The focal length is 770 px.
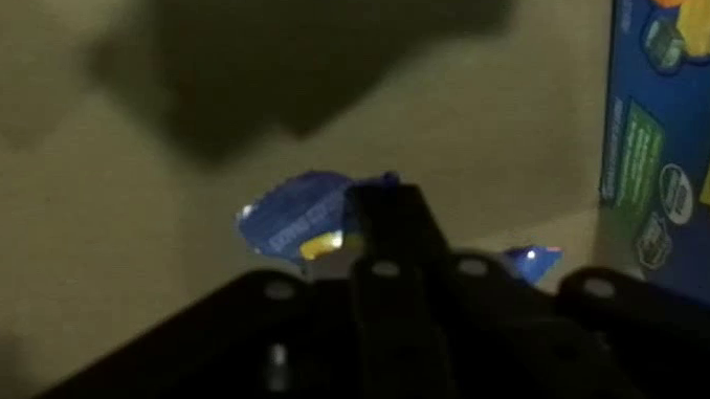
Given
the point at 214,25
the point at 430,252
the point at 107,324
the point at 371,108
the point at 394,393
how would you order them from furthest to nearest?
the point at 107,324
the point at 371,108
the point at 214,25
the point at 430,252
the point at 394,393

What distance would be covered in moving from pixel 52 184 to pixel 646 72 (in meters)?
0.262

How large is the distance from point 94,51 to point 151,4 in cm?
3.4

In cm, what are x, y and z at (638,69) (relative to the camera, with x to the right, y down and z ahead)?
(10.9, -5.1, 31.5)

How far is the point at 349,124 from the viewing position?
0.345 m

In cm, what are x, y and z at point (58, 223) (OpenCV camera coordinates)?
(-14.8, 1.2, 36.9)

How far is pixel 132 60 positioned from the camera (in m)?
0.316

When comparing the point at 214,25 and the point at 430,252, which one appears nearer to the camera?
the point at 430,252

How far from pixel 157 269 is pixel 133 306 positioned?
32 millimetres

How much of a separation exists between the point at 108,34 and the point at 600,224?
249mm

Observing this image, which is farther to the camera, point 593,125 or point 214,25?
point 593,125

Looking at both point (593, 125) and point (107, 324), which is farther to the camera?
point (107, 324)

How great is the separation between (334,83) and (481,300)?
0.220 m

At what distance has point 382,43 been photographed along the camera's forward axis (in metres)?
0.321

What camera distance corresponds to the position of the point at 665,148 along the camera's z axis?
1.019 feet

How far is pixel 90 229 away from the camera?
0.373 metres

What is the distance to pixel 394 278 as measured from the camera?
127 mm

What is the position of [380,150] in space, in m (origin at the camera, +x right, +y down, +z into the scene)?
(0.011, -0.023, 0.356)

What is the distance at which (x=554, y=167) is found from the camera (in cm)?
36.8

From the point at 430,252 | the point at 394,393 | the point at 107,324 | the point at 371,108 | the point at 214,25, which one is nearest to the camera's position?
the point at 394,393

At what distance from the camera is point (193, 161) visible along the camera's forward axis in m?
0.351

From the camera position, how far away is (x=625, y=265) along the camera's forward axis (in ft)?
1.324

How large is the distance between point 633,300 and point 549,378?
33 millimetres
